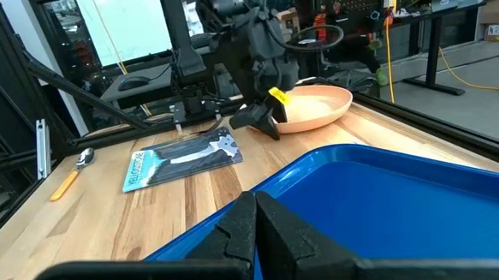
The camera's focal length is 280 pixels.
in the cam frame, jaws up or down toward the blue tray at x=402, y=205
Tell me briefly.
Answer: Needs to go down.
Do I correct left or right to get aligned with the blue tray? Tell me briefly.
Answer: Confirmed: right.
What forward advance puts the fingertips level with the blue tray? No need to be exact. Tell me briefly.
Answer: About 18cm, forward only.
